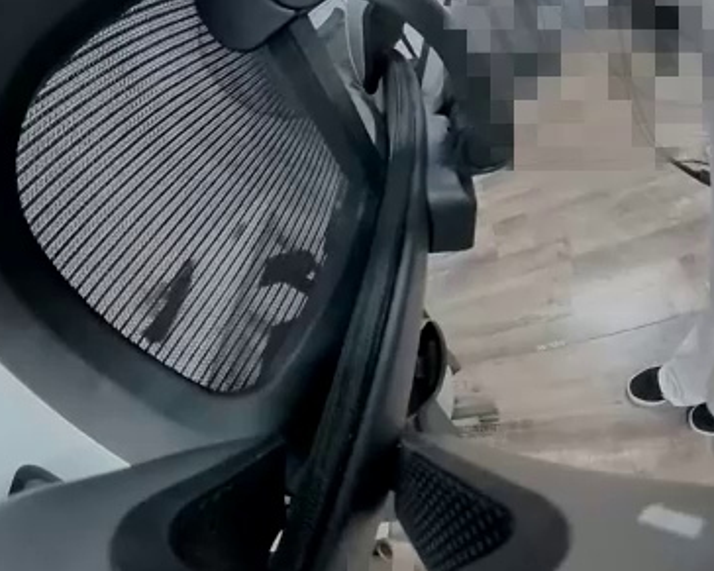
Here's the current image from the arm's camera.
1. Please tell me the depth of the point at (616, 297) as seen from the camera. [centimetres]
81.6 centimetres
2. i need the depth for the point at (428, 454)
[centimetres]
8.8 centimetres
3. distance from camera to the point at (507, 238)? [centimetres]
124.6 centimetres
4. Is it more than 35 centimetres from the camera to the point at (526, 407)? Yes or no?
yes
